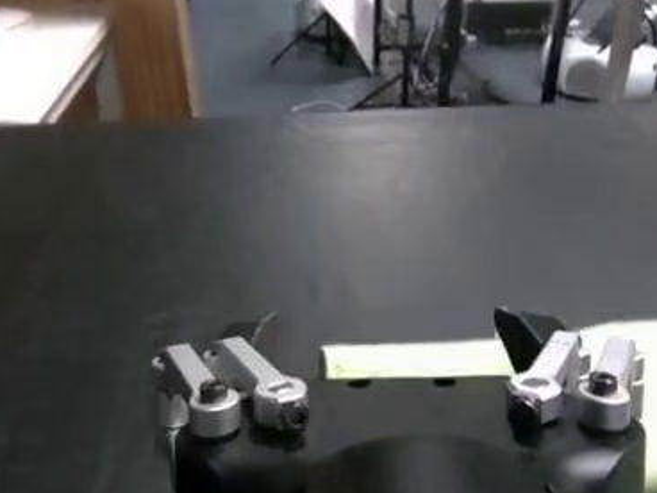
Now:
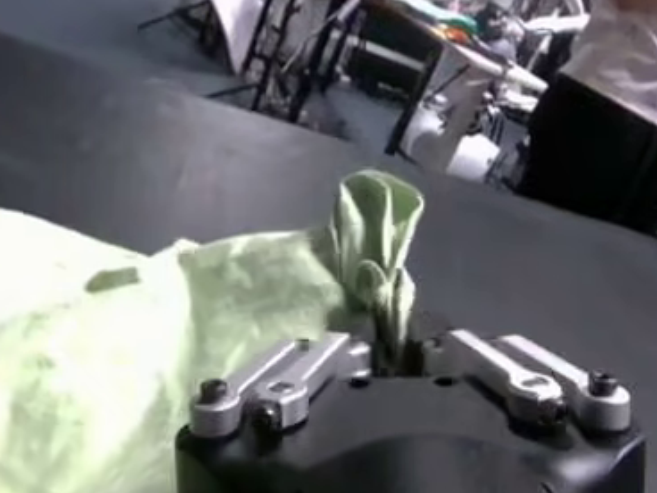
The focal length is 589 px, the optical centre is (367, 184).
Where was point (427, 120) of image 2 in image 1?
[574, 49]
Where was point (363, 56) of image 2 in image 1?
[482, 9]
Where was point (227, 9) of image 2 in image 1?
[345, 15]
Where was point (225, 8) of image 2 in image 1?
[342, 14]
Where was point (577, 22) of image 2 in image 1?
out of view
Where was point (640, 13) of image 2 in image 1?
out of view
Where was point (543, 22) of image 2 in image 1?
out of view
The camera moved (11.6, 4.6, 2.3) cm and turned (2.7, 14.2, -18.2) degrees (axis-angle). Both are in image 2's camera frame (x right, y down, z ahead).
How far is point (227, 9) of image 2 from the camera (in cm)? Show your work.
In image 1: (345, 15)
Lens distortion: small
With the camera's turn undone = (345, 15) rotated by (-2.7, -14.2, 18.2) degrees = (250, 18)
Disparity in x = 250 - 227 = 23 px
Pixels from centre = 250 - 367 = -117 px
Depth = (focal length * move right - pixels from centre * move ahead) / disparity = (589 * 11.6 - (-117) * 2.3) / 23 = (6832.4 - (-269.1)) / 23 = 7101.5 / 23 = 308.8 cm
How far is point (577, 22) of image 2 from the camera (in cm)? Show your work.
In image 1: out of view, so can't triangulate
Depth by eye ≈ 264.4 cm
